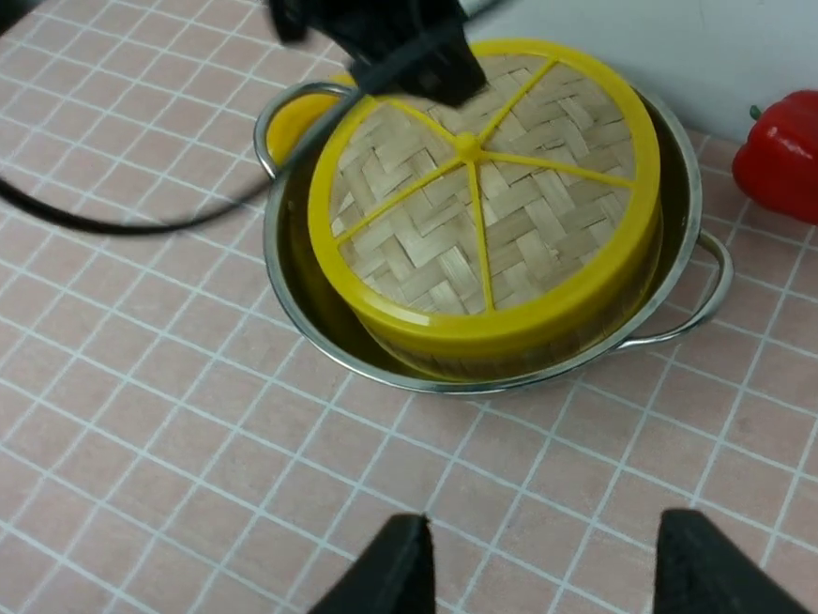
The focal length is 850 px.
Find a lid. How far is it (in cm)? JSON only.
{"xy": [483, 205], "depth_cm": 50.0}
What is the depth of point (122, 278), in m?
0.637
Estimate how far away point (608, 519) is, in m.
0.504
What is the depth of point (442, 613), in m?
0.488
